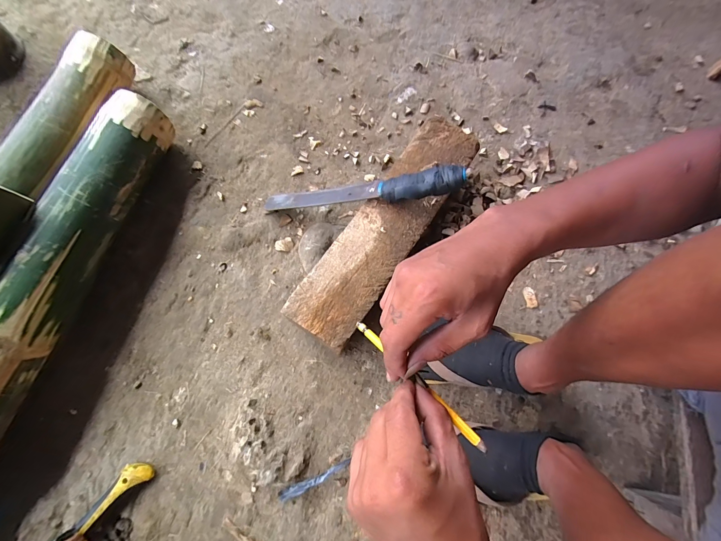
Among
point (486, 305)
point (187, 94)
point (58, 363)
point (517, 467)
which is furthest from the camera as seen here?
point (187, 94)

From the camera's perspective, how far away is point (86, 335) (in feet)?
1.760

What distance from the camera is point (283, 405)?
0.501m

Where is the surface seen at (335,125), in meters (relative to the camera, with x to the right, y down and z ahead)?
(-0.053, -0.312, 0.669)

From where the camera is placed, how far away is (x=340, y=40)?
2.424 ft

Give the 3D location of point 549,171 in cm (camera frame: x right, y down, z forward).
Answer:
(38.2, -20.0, 63.0)

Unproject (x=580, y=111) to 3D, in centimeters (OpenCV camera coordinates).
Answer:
(48.1, -34.7, 67.8)

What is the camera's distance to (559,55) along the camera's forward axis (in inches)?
28.18

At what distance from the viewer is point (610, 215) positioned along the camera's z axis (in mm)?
248

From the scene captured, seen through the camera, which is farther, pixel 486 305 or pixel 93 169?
pixel 93 169

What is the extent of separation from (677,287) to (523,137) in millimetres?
574

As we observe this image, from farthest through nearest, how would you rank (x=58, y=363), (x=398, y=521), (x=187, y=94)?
(x=187, y=94), (x=58, y=363), (x=398, y=521)

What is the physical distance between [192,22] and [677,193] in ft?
3.205

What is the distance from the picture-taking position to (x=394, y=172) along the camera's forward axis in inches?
20.41

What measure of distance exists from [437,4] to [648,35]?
1.681 ft

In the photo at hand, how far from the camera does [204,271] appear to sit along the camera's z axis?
580mm

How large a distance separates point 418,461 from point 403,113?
2.232ft

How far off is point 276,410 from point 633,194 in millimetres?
515

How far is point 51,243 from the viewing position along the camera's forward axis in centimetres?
46.2

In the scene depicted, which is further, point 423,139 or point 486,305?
point 423,139

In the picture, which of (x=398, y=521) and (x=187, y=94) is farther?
(x=187, y=94)

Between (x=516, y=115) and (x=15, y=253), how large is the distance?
36.47 inches

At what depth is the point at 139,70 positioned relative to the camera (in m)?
0.692
